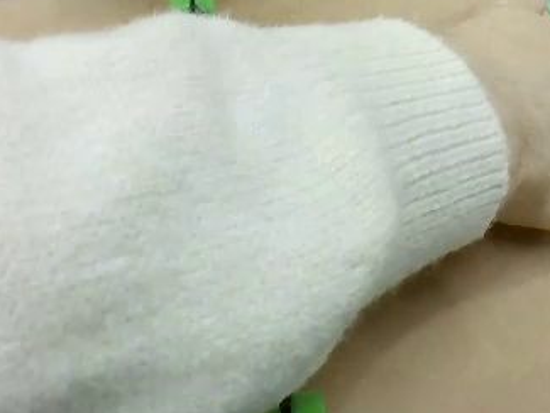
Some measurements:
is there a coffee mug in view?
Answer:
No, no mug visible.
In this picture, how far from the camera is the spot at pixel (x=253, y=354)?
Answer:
105 mm.
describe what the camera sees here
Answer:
A fuzzy white knit sleeve with a ribbed cuff fills most of the view over a tan surface, with bits of bright green at the top and bottom edges.
